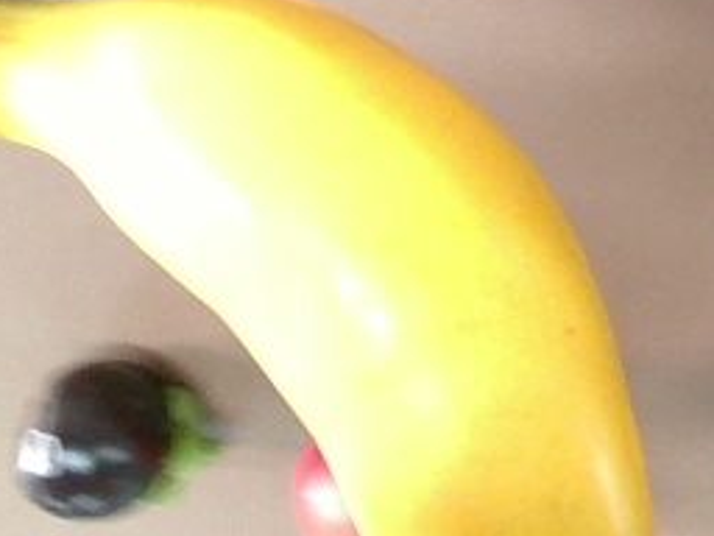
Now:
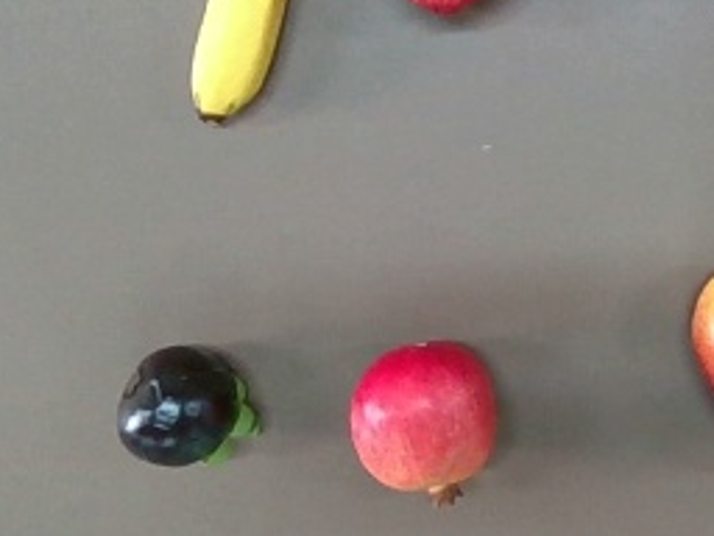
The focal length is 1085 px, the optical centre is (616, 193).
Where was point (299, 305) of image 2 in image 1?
hidden
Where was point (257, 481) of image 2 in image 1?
[235, 489]
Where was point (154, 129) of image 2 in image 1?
hidden
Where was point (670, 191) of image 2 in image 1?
out of view
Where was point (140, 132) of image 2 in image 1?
out of view
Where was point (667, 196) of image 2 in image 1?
out of view
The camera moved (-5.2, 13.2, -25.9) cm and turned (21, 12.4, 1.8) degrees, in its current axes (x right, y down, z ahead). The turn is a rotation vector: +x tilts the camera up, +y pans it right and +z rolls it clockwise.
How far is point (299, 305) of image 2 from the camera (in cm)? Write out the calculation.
In image 1: hidden, so can't triangulate
Estimated depth: about 60.1 cm
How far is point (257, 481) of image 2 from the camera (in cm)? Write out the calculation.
In image 1: (235, 489)
Lens distortion: small
With the camera's turn undone = (235, 489) rotated by (-21, -12.4, -1.8) degrees = (-159, 1089)
Shift in y = 1089 - 481 = 608 px
Pixels from centre = 1089 - 193 = 896 px
Depth = (focal length * move down - pixels from centre * move ahead) / shift = (1085 * 13.2 - 896 * (-25.9)) / 608 = (14322 - (-23206.4)) / 608 = 37528.4 / 608 = 61.7 cm
